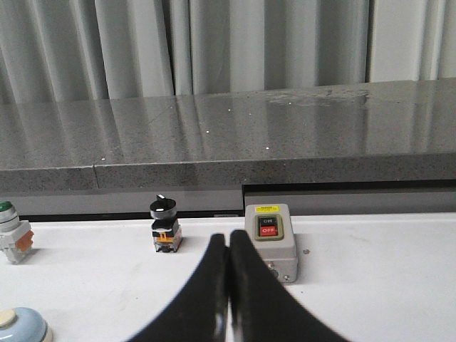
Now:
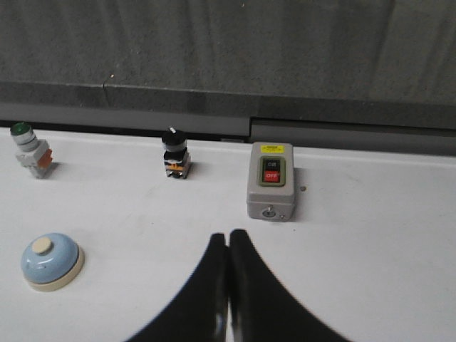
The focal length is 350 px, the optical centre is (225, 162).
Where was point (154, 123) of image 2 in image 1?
[144, 204]
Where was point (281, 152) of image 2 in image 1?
[276, 210]
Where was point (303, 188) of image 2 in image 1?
[307, 251]
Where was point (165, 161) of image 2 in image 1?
[153, 231]
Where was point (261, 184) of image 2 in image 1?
[258, 239]
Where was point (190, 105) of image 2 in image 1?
[180, 178]
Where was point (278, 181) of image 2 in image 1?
[276, 234]
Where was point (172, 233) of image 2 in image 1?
[160, 307]
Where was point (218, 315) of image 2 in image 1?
on the gripper
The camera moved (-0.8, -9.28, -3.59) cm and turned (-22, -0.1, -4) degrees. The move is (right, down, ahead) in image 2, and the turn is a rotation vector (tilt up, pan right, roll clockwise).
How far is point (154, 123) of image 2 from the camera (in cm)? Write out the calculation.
Match in image 1: (144, 204)
Lens distortion: small
With the camera's turn undone = (144, 204) rotated by (22, 0.1, 4) degrees = (144, 61)
Shift in y = 61 − 123 = -62 px
Pixels from centre = 61 − 162 = -101 px
Depth = (focal length × move down − pixels from centre × move ahead) / shift = (350 × (-9.28) − (-101) × (-3.59)) / (-62) = (-3248 − 362.59) / (-62) = -3610.59 / (-62) = 58.2 cm
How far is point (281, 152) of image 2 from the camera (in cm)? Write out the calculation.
Match in image 1: (276, 210)
Lens distortion: small
With the camera's turn undone = (276, 210) rotated by (22, 0.1, 4) degrees = (279, 77)
Shift in y = 77 − 152 = -75 px
Pixels from centre = 77 − 162 = -85 px
Depth = (focal length × move down − pixels from centre × move ahead) / shift = (350 × (-9.28) − (-85) × (-3.59)) / (-75) = (-3248 − 305.15) / (-75) = -3553.15 / (-75) = 47.4 cm
